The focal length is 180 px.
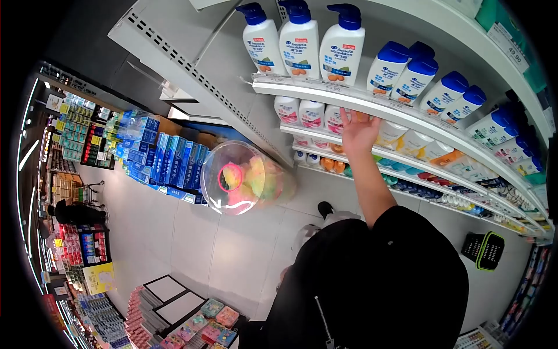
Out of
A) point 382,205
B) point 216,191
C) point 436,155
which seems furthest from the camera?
point 216,191

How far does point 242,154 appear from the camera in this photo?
3.616ft

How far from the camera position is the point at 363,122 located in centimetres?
44.4

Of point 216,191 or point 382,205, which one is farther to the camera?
point 216,191

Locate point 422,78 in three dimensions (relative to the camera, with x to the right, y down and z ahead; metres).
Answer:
(0.249, -0.184, 0.218)

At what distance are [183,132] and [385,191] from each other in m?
0.981

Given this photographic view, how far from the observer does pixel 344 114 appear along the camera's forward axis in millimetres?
448

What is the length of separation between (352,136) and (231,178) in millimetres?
618

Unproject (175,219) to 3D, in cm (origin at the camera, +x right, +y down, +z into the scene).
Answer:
(-120.7, 44.4, 161.6)

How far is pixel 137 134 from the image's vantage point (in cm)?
57.4

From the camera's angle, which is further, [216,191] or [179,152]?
[216,191]

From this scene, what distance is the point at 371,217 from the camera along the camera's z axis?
0.395 metres

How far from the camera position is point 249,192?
0.818 m

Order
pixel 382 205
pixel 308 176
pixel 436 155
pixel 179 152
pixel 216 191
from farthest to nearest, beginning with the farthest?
pixel 308 176 > pixel 216 191 > pixel 179 152 > pixel 436 155 > pixel 382 205

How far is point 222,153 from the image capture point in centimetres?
93.2

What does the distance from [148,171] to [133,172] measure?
15.4 cm

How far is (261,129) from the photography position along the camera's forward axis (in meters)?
0.707

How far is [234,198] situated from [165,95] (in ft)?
1.768

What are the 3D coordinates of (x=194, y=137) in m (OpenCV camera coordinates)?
(-0.547, -0.236, 0.930)

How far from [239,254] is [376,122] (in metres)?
1.500

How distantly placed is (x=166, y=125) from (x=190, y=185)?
32.5 centimetres

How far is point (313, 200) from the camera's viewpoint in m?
1.401
